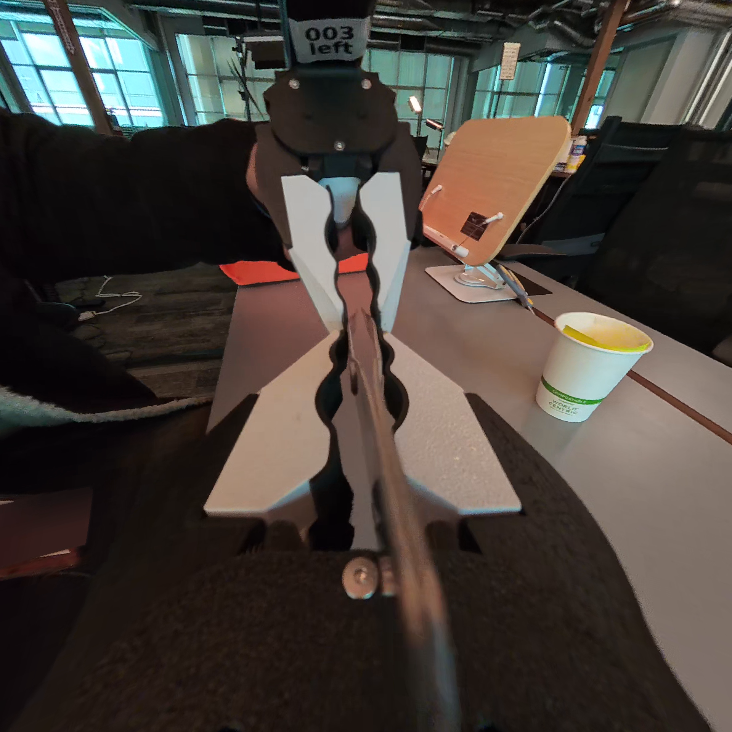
Operator: Okay, the spot at pixel x=385, y=434 versus the spot at pixel x=245, y=171: which one's closer to the camera?
Robot: the spot at pixel x=385, y=434
Operator: What's the depth of the spot at pixel x=475, y=423 in this frame? (in meters) Roughly is fine.
Robot: about 0.08m
Operator: Along the optical axis, what's the offset from the spot at pixel x=255, y=444 to the spot at pixel x=700, y=427? (in meters) Roughly is fine.
Robot: about 0.29m
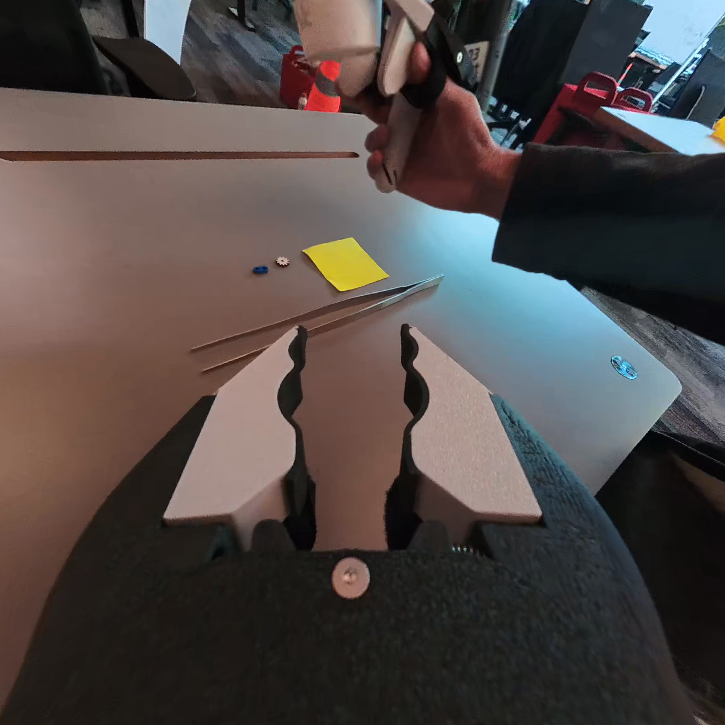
Operator: Okay, the spot at pixel x=169, y=340 versus the spot at pixel x=637, y=629: which one's closer to the camera?
Robot: the spot at pixel x=637, y=629
Operator: What's the depth of the spot at pixel x=252, y=82 in this frame? (in meters) Roughly is fine.
Robot: about 2.39m
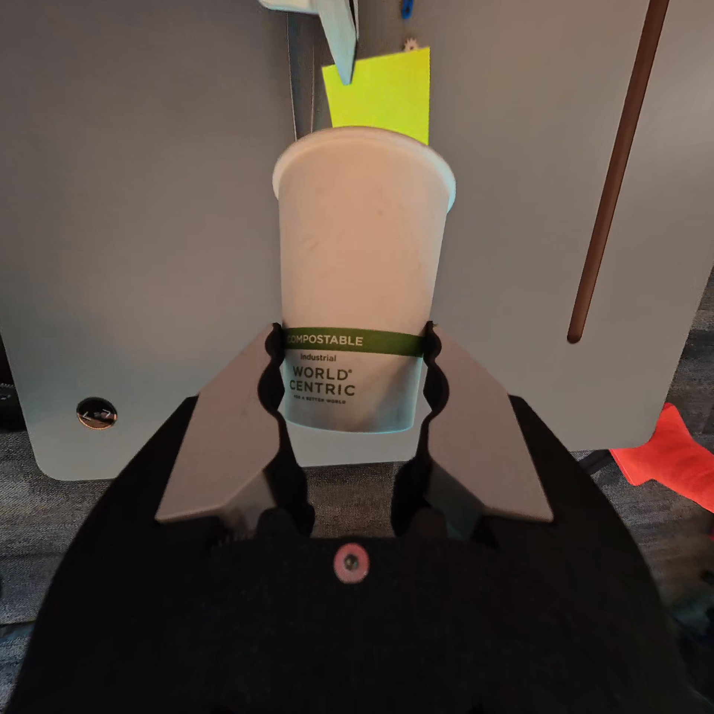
Operator: Okay, the spot at pixel x=685, y=483 versus the spot at pixel x=314, y=100: which one's closer to the camera?
Robot: the spot at pixel x=314, y=100
Operator: What's the depth of the spot at pixel x=328, y=440 in this frame? (in meters) Roughly is fine.
Robot: about 0.35m
